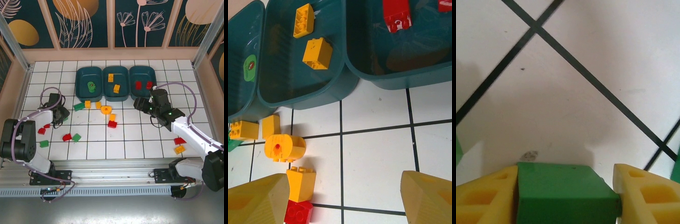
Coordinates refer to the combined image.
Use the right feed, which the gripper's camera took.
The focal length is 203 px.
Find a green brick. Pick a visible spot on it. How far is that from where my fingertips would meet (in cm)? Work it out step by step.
Where the fingertips would meet: at (564, 176), depth: about 9.4 cm
Green brick: at (567, 188), depth: about 7.7 cm
Ahead = object depth - fingertip depth = 7.7 - 9.4 = -1.7 cm
Right of the fingertips: about 0.1 cm
Down from the fingertips: about -0.1 cm
Total distance = sqrt(ahead^2 + right^2 + down^2) = sqrt((-1.7)^2 + 0.1^2 + (-0.1)^2) = 1.7 cm
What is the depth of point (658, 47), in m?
0.114
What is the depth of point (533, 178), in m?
0.082
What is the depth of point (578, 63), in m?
0.102
